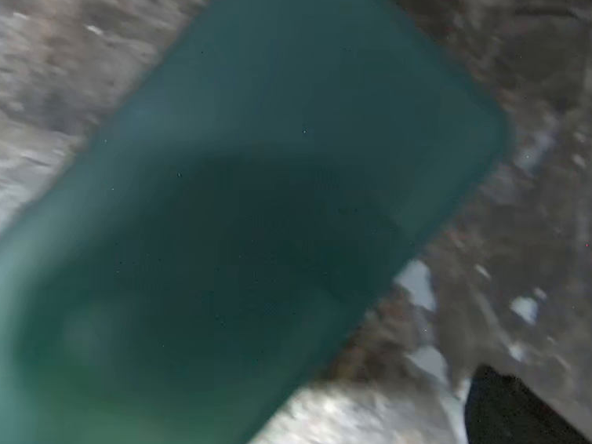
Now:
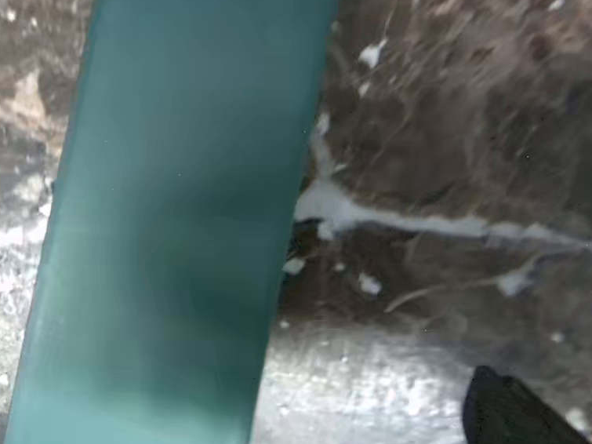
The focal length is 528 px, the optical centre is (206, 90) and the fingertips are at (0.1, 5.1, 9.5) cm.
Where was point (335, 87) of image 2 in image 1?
[482, 346]
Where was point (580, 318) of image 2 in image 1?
out of view
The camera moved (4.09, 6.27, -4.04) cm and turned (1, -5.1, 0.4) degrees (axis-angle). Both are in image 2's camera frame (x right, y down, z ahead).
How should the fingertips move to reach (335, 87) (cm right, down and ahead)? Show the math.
In image 1: (482, 346)
Lens distortion: small
Corrected for the turn = (482, 346) rotated by (-1, 5.1, -0.4) degrees = (550, 369)
Shift in y = 369 - 87 = 282 px
Pixels from centre = 369 - 90 = 279 px
Depth = (focal length · move down - pixels from centre · move ahead) / shift = (528 · 6.27 - 279 · (-4.04)) / 282 = (3310.56 - (-1127.16)) / 282 = 4437.72 / 282 = 15.7 cm
Right of the camera = (x - centre x) · depth / focal length = (335 - 206) · 15.7 / 528 = 3.8 cm
Down from the camera = (y - centre y) · depth / focal length = (87 - 90) · 15.7 / 528 = -0.1 cm
Offset = (right, down, depth) - fingertips = (3.8, -0.1, 15.7) - (0.1, 5.1, 9.5) = (3.7, -5.2, 6.2) cm
Between the fingers? no
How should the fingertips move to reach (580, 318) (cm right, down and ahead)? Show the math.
In image 1: out of view, so can't triangulate
Depth ≈ 15.4 cm
Right of the camera ≈ 10.9 cm
Down from the camera ≈ 6.2 cm
Offset = (right, down, depth) - fingertips = (10.9, 6.2, 15.4) - (0.1, 5.1, 9.5) = (10.8, 1.1, 5.9) cm
Between the fingers? no
